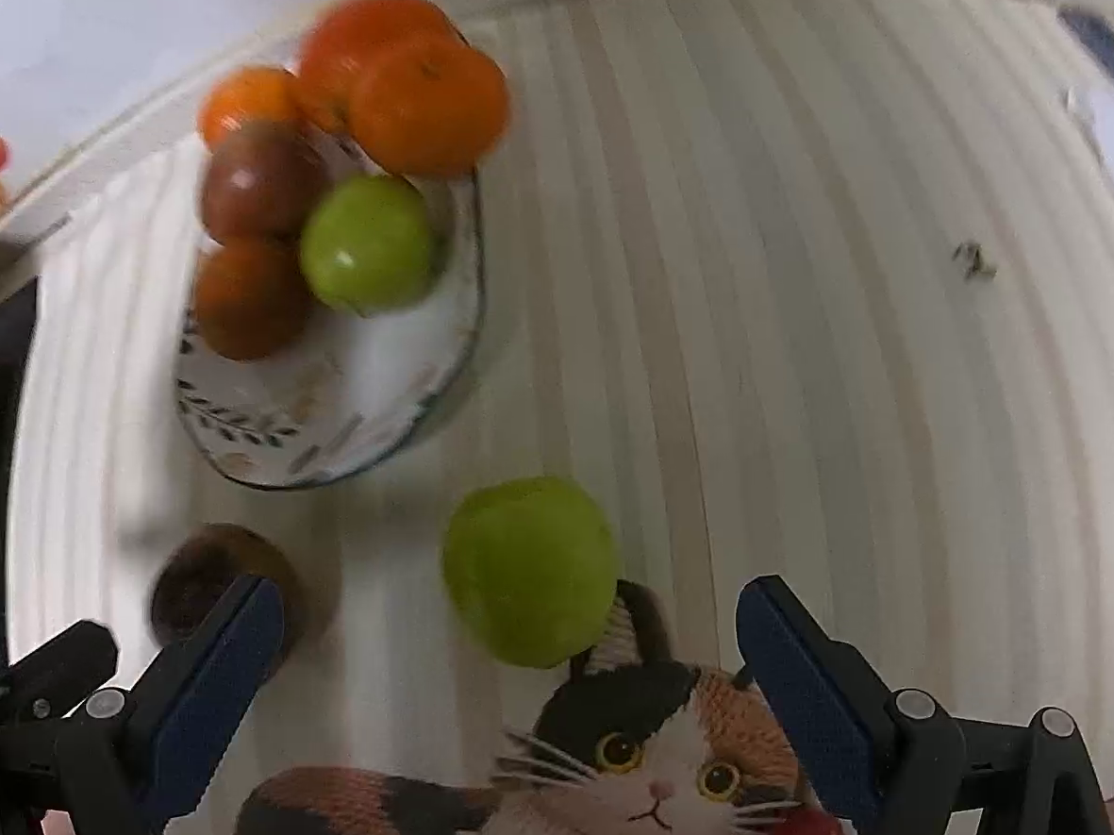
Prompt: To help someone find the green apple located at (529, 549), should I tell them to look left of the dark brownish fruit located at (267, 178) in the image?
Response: No

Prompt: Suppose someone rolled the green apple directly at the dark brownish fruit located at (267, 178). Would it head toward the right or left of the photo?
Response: Left

